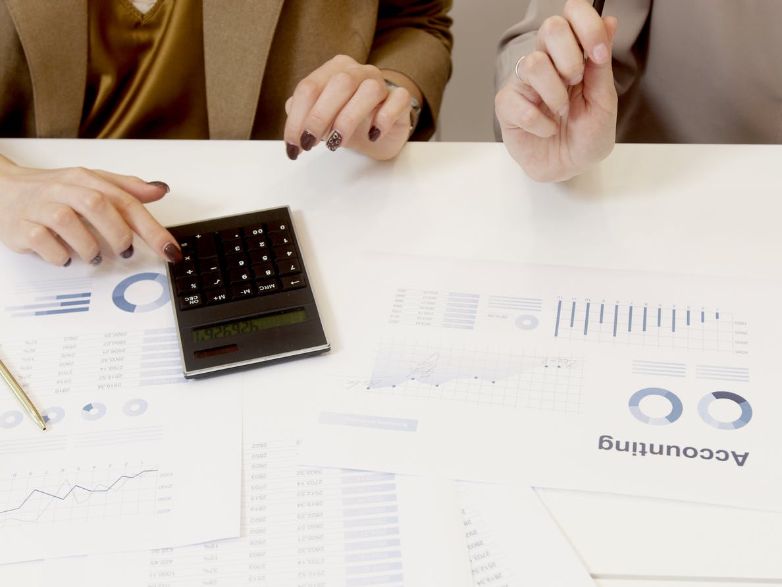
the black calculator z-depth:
25.3 inches
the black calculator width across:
3.3 inches
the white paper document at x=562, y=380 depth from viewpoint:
23.6 inches
